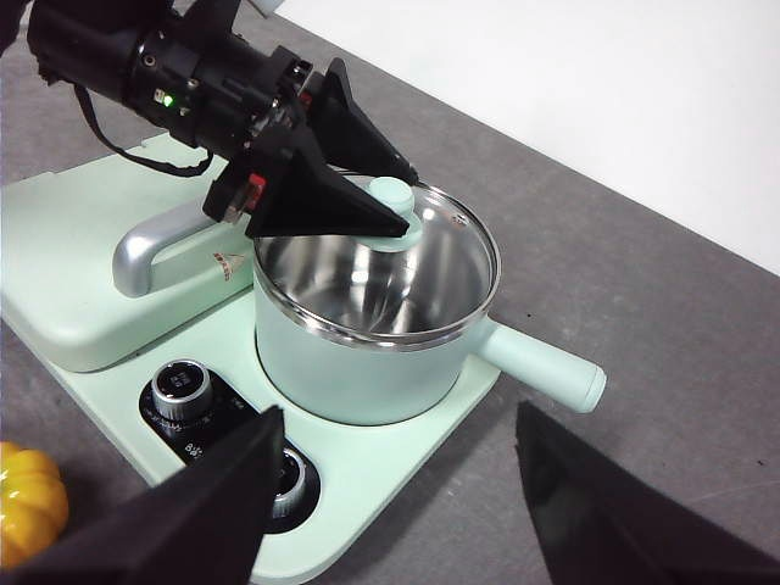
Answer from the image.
Query: An instruction says 'move ___ from the pumpkin to reach the knob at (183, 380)' in the camera's view. Which word would make it wrong, right or left?
Result: left
Query: Pulling a string tight with the pumpkin as the anchor and the knob as the far end, which way does it stretch in the image, left or right?
Result: right
Query: Scanning the photo bottom row first and moving up, which gets encountered earlier, the pumpkin or the knob?
Result: the pumpkin
